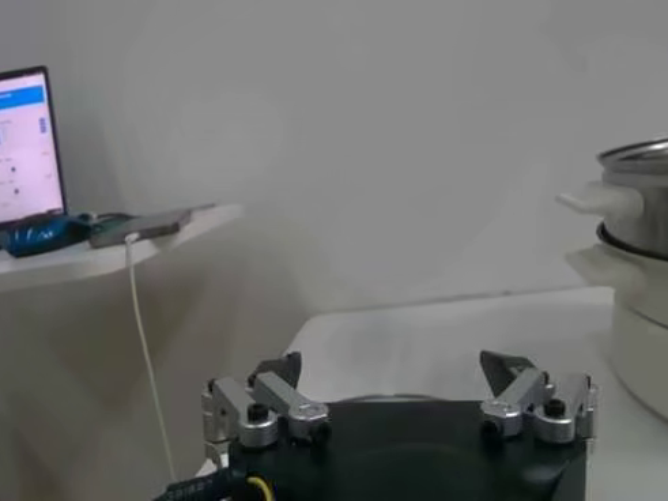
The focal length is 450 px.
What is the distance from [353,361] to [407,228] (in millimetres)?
246

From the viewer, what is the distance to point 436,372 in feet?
1.65

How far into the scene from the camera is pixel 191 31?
73.0cm

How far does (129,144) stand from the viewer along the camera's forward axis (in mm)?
802

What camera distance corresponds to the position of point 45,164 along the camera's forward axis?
0.75m

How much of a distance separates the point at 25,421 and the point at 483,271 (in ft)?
3.34

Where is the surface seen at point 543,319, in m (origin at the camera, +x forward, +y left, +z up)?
(0.579, -0.280, -0.092)

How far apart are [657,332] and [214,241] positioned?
0.67 metres

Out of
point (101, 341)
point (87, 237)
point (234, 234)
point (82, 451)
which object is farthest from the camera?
point (82, 451)

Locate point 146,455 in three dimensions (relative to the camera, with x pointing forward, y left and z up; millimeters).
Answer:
(953, 390, -427)

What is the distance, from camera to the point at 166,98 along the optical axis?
0.77m

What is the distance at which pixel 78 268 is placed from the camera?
1.231 feet

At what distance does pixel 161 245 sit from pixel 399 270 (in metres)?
0.40

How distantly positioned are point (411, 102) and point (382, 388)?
41.9 cm

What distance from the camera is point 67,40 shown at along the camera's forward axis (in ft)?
2.58

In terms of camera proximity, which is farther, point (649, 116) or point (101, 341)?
point (101, 341)

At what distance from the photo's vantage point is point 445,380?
481mm

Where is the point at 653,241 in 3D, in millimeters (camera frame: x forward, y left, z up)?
(312, -235, 7)

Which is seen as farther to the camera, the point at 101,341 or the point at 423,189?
the point at 101,341

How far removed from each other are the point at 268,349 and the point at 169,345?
20.1cm

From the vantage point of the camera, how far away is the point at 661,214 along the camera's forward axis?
0.30m

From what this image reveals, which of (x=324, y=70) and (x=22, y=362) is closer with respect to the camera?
(x=324, y=70)

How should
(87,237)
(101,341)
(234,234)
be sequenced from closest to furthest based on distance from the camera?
(87,237) → (234,234) → (101,341)
